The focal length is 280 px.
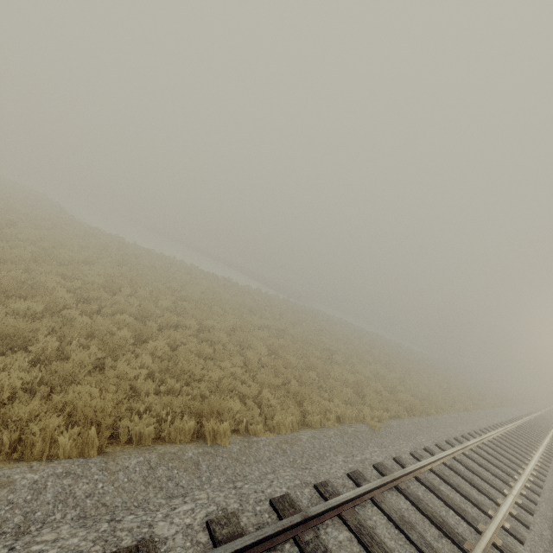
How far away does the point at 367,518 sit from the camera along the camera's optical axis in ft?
15.2

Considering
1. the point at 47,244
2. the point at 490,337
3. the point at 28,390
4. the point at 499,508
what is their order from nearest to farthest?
the point at 28,390 < the point at 499,508 < the point at 47,244 < the point at 490,337

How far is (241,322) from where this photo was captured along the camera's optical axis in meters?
14.2

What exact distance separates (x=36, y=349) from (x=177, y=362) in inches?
126

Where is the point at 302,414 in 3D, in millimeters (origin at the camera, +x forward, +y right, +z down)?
(8289, 790, 4132)

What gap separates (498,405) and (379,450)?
2583cm

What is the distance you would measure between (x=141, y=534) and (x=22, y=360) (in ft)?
14.0

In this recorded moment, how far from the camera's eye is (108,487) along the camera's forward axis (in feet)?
11.4

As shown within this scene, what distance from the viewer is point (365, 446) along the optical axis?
24.0 ft

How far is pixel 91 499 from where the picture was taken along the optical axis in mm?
3258

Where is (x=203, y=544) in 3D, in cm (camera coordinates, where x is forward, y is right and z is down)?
(316, -83, 306)

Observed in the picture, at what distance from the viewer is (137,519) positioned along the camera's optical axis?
10.3 ft

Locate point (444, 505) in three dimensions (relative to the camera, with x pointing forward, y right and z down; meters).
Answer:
(5.95, 3.62, 4.94)

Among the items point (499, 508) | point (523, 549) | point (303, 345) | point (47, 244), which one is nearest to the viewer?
point (523, 549)

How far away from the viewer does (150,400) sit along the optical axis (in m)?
5.79

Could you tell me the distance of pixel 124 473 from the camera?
12.3ft

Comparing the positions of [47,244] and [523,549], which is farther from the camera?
[47,244]

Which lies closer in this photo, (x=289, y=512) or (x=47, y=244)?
(x=289, y=512)

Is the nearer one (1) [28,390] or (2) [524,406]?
(1) [28,390]

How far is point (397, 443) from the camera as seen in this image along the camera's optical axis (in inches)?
321

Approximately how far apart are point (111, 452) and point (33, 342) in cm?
342
